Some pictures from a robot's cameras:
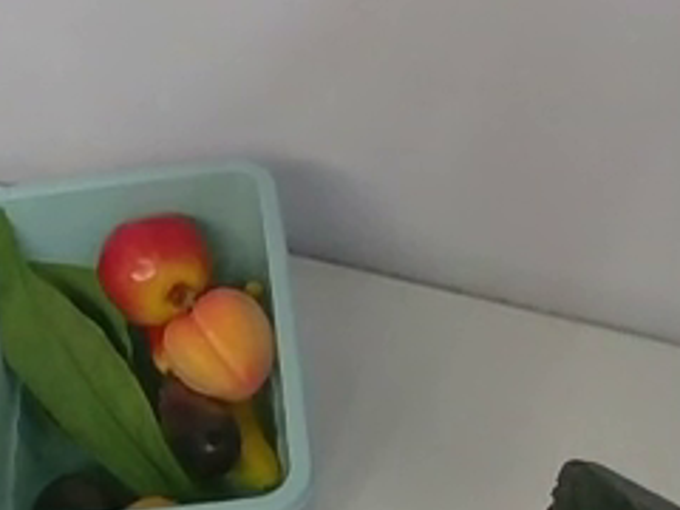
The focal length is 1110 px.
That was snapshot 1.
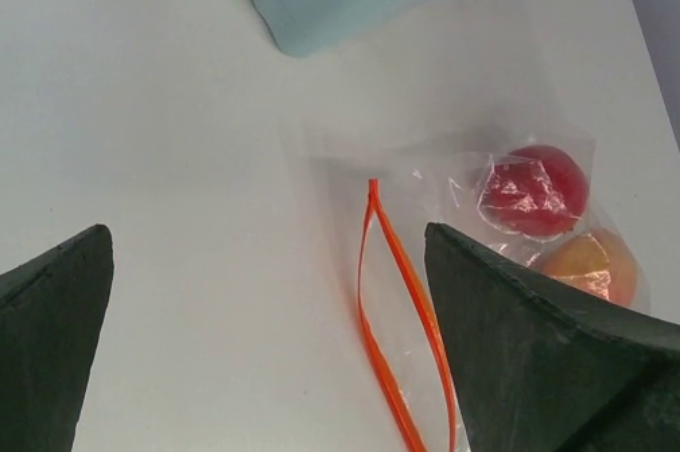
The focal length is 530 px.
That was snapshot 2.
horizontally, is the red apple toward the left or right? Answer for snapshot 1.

left

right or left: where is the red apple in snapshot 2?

right

